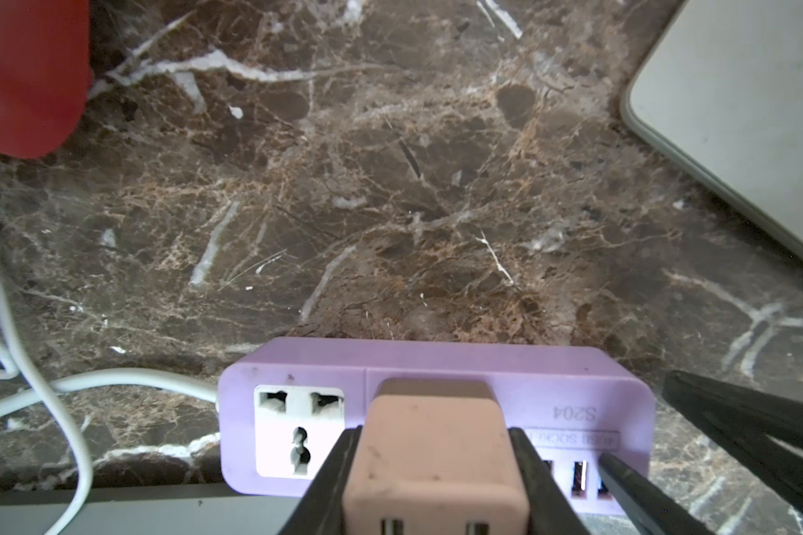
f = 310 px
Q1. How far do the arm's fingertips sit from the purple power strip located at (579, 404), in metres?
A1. Around 0.055 meters to the purple power strip located at (579, 404).

